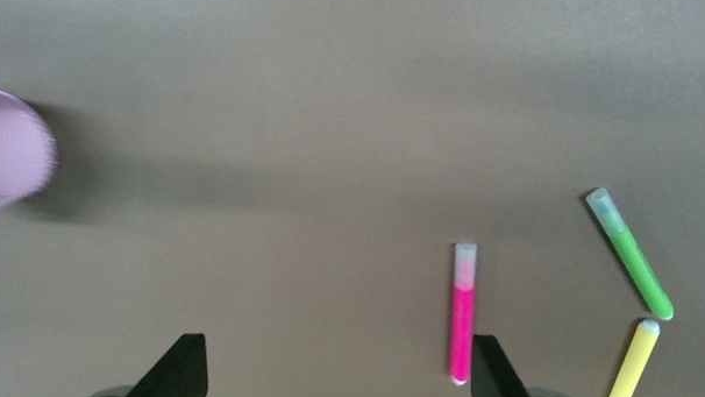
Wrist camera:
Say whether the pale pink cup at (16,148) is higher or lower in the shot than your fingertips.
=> higher
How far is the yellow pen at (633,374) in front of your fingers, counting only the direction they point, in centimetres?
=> around 21.0 cm
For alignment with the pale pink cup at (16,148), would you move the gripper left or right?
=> left
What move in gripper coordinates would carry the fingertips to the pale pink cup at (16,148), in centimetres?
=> left by 22.3 cm; up by 7.9 cm; forward by 14.0 cm
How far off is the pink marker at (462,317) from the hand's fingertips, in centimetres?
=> around 22.3 cm
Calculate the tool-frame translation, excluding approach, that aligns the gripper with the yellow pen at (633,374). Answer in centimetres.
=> right by 23.8 cm; down by 11.3 cm
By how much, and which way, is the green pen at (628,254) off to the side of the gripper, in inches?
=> right by 8.3 in
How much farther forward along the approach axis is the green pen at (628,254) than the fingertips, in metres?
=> around 0.180 m
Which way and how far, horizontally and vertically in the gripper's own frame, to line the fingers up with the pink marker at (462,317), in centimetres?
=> right by 8.7 cm; down by 5.6 cm
